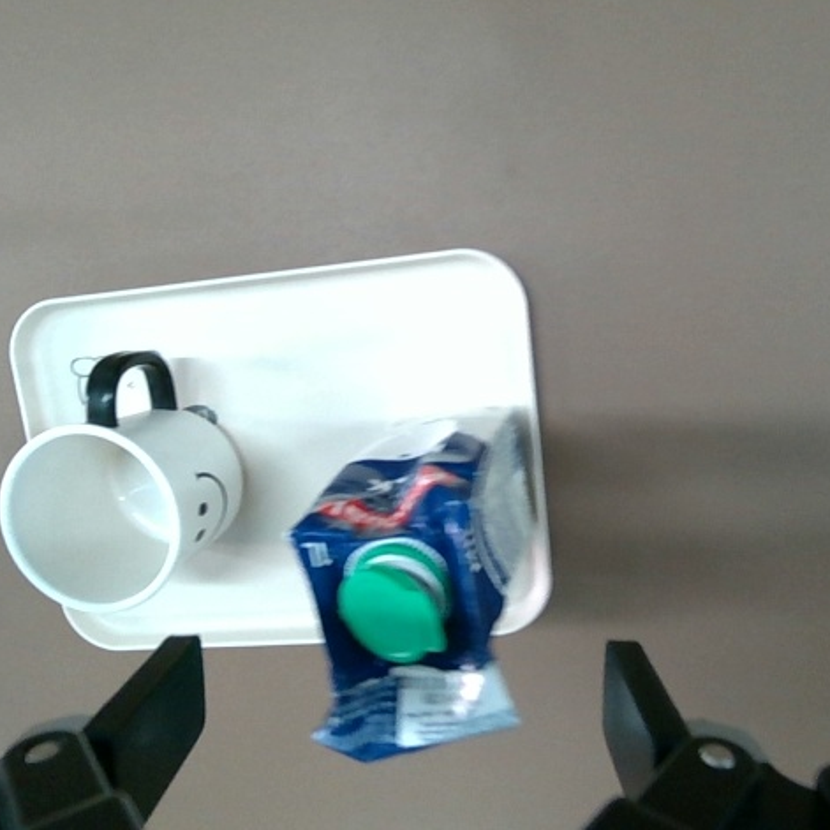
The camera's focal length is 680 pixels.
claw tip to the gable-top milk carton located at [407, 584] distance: 3.1 cm
